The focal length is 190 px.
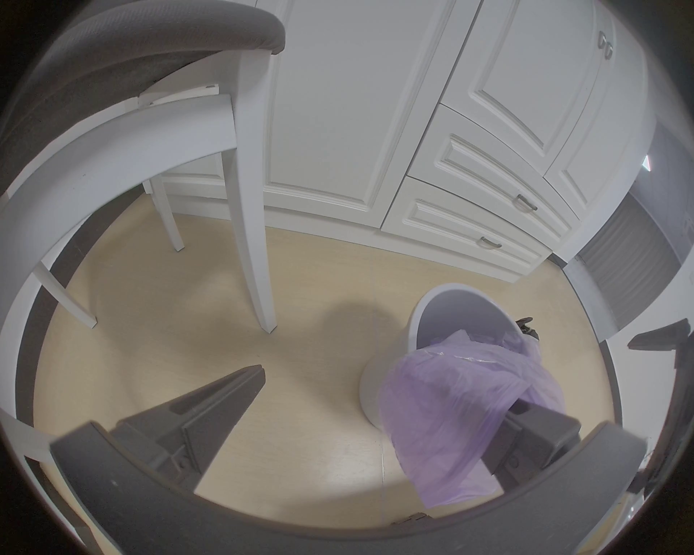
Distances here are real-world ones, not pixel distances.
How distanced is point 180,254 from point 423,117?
69.5 centimetres

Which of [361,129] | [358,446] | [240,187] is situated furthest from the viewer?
[361,129]

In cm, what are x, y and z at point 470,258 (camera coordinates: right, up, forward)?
(47.5, 7.6, 64.0)

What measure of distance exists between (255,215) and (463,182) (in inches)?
19.44

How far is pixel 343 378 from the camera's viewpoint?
35.4 cm

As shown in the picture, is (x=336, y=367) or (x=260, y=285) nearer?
(x=260, y=285)

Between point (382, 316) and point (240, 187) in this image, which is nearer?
point (240, 187)

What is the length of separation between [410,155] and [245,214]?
393mm

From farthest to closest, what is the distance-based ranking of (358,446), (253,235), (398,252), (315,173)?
(398,252) > (315,173) > (358,446) > (253,235)

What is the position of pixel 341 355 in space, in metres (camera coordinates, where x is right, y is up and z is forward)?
(-0.012, -0.165, 0.384)

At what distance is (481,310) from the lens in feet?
0.835

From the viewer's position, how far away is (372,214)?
509 mm

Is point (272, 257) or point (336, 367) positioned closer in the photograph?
point (336, 367)

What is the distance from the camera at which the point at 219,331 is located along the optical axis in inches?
13.46

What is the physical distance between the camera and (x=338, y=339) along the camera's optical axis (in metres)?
0.406

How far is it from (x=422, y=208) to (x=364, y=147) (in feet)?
0.753

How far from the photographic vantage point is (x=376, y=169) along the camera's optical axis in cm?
40.8

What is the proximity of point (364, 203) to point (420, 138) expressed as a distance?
216 mm

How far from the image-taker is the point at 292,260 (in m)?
0.508

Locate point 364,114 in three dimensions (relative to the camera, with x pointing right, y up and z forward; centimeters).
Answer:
(3.6, 33.7, 30.8)

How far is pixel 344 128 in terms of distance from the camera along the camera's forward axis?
1.093 ft

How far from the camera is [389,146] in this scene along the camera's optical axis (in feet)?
1.183

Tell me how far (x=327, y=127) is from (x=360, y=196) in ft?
0.625
